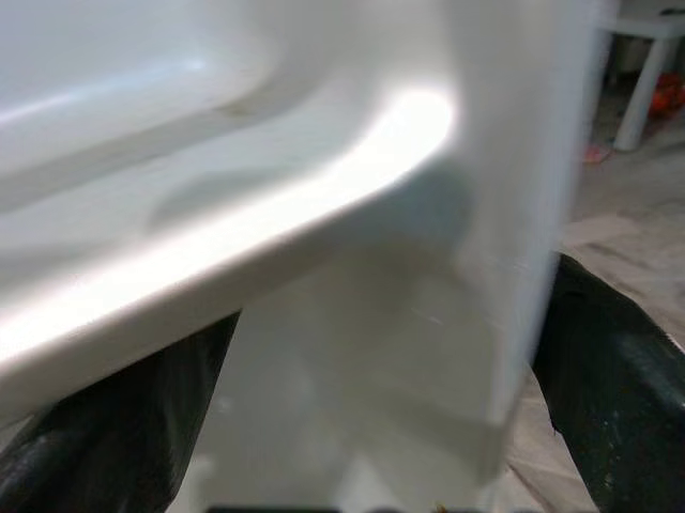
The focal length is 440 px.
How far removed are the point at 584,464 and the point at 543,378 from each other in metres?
0.015

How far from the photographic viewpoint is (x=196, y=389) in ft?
0.233

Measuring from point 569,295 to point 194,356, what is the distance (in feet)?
0.198

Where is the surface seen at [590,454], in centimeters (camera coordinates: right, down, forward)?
(3.9, 3.2, 6.9)

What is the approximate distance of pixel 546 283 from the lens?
0.074 m

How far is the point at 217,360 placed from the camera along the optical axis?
0.079 m

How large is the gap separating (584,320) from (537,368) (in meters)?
0.016

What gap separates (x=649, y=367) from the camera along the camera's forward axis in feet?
0.191

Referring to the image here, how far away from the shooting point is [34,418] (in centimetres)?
5.8

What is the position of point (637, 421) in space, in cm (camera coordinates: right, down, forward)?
(3.9, 2.2, 5.8)

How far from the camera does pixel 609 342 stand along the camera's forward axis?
0.063 m

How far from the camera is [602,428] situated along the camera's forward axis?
0.065m

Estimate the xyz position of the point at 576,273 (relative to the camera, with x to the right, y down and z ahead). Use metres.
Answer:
(0.039, 0.003, 0.073)

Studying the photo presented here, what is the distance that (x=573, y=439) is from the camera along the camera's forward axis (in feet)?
0.246

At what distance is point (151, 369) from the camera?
6.1 centimetres
